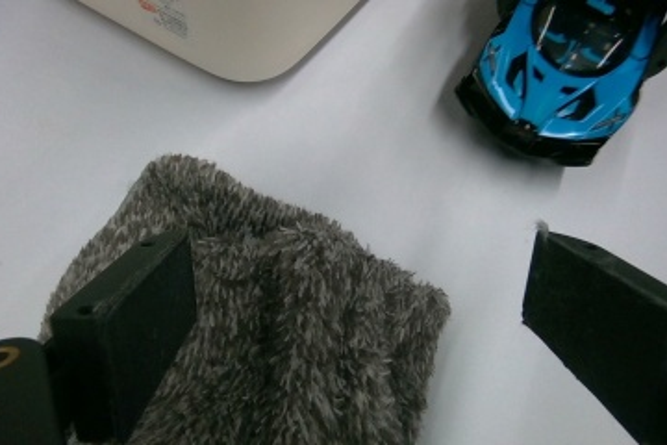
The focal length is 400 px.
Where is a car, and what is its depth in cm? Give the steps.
Location: (549, 88)
Edges: (484, 47), (638, 93)
Apparent size = √((638 - 484)² + (93 - 47)²) = 161 px
Actual size ≈ 6.6 cm
Distance from the camera = focal length · actual size / apparent size = 400 · 6.6 / 161 = 16.4 cm
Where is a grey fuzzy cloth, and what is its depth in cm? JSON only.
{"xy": [302, 366], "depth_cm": 10.4}
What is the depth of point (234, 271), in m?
0.132
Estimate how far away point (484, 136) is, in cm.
19.8
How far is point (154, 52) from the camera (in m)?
0.210
